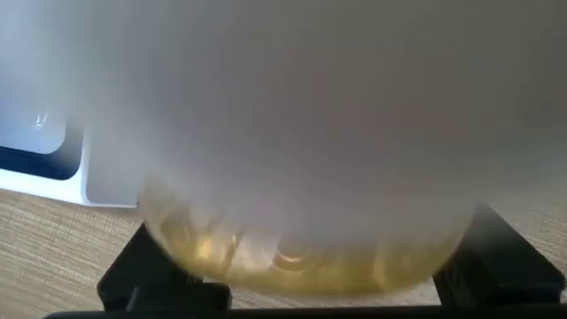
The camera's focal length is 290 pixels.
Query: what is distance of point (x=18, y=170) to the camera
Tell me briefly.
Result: Roughly 143 millimeters.
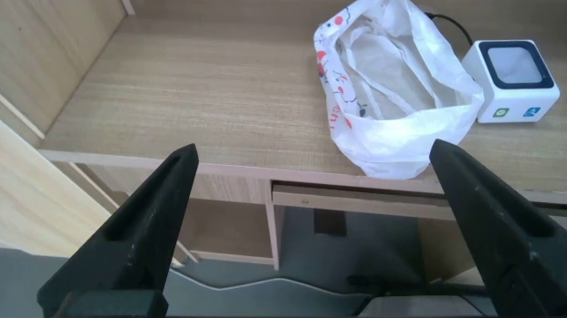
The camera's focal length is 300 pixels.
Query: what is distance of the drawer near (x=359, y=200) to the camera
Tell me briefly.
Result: Roughly 493 millimeters.
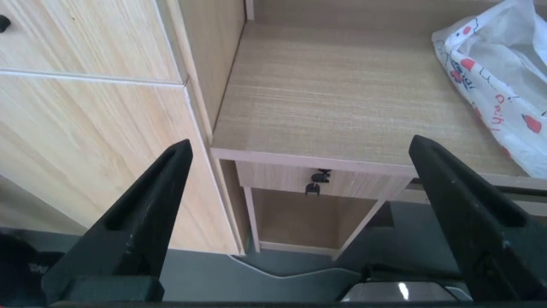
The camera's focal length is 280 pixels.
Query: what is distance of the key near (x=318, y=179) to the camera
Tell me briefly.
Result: Roughly 444 millimeters.
